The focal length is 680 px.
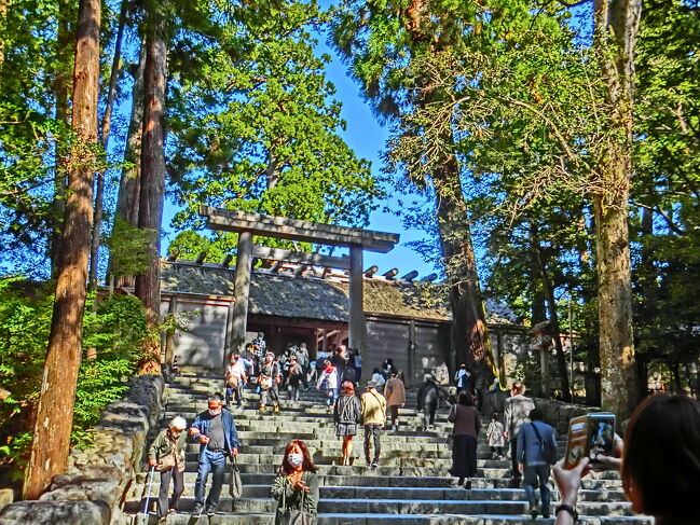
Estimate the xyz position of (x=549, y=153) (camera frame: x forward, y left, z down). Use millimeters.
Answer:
(13300, -3917, -2138)

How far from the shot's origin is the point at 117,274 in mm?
15464

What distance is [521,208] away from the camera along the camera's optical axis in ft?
42.5

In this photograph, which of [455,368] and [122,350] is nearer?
[122,350]

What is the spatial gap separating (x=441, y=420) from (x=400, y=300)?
1265 centimetres

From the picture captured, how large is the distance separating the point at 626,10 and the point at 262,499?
11.7 metres

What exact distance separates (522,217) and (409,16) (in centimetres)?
745

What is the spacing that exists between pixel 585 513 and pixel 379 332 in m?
18.1

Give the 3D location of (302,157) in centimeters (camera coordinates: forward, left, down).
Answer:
(2955, 207, -456)

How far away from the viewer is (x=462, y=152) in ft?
55.3

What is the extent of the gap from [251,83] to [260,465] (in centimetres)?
2252

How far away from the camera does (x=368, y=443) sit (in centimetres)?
1188

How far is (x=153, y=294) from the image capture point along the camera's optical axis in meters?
17.2

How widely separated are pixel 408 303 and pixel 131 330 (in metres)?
16.4

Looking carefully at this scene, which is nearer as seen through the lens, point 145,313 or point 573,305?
point 145,313

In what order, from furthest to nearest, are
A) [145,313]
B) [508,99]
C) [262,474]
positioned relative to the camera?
1. [145,313]
2. [508,99]
3. [262,474]

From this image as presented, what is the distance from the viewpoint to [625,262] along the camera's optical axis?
515 inches

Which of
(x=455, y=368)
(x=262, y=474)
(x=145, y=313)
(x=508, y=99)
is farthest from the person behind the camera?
(x=455, y=368)

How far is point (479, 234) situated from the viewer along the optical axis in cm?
1910

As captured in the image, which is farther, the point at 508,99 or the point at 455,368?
the point at 455,368

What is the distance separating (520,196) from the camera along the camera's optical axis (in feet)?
44.6

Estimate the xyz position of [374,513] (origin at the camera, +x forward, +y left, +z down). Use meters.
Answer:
(9.25, -0.34, 3.43)

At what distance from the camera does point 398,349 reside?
2781cm
